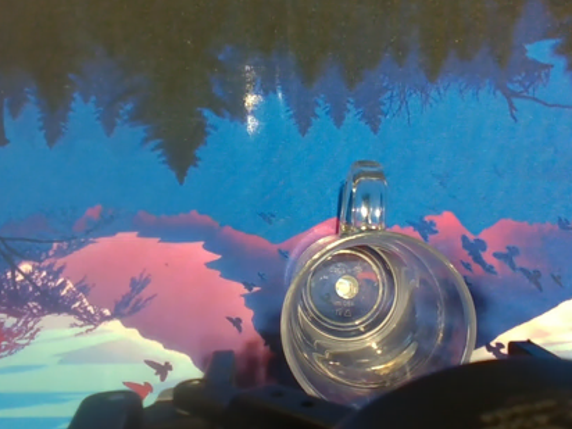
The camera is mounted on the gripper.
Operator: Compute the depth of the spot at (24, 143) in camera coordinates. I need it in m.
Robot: Depth: 0.419 m.
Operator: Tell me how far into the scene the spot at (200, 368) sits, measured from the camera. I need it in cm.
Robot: About 42.8 cm.
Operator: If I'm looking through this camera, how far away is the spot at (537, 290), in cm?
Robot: Maybe 43.6 cm.
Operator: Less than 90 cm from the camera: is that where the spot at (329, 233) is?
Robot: yes
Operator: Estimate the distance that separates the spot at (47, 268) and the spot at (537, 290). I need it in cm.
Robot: Looks like 33.3 cm.
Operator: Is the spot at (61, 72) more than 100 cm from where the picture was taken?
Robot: no
